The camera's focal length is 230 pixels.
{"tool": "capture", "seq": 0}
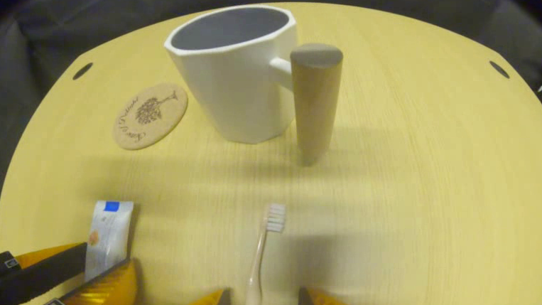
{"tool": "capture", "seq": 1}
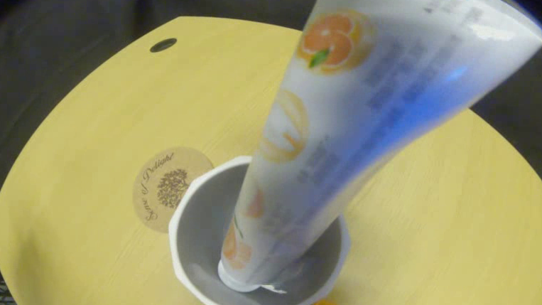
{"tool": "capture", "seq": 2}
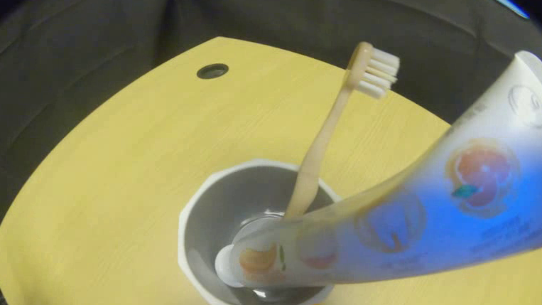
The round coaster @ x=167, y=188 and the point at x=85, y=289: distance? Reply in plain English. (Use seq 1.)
The round coaster @ x=167, y=188 and the point at x=85, y=289 sit about 182 millimetres from each other.
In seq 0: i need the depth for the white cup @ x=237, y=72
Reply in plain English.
As far as I can tell, the white cup @ x=237, y=72 is 120 millimetres from the camera.
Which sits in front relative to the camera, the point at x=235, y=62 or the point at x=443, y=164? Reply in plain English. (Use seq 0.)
Out of the point at x=235, y=62 and the point at x=443, y=164, closest to the camera is the point at x=235, y=62.
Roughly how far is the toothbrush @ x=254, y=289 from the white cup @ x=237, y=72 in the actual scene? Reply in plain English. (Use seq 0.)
Between the toothbrush @ x=254, y=289 and the white cup @ x=237, y=72, the distance is 149 millimetres.
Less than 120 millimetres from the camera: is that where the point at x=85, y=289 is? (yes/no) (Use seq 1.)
no
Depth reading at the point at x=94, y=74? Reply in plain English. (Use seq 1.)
The z-distance from the camera to the point at x=94, y=74 is 393 millimetres.
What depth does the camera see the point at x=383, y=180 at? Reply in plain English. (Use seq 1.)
The range from the camera to the point at x=383, y=180 is 193 millimetres.
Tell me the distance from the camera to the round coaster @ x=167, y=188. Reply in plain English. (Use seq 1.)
From the lens, the round coaster @ x=167, y=188 is about 214 millimetres away.
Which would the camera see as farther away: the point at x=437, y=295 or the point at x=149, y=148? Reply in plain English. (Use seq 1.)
Between the point at x=437, y=295 and the point at x=149, y=148, the more distant from the lens is the point at x=149, y=148.
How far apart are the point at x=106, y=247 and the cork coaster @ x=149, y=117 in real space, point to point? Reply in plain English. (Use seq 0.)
The Euclidean distance from the point at x=106, y=247 to the cork coaster @ x=149, y=117 measures 148 millimetres.
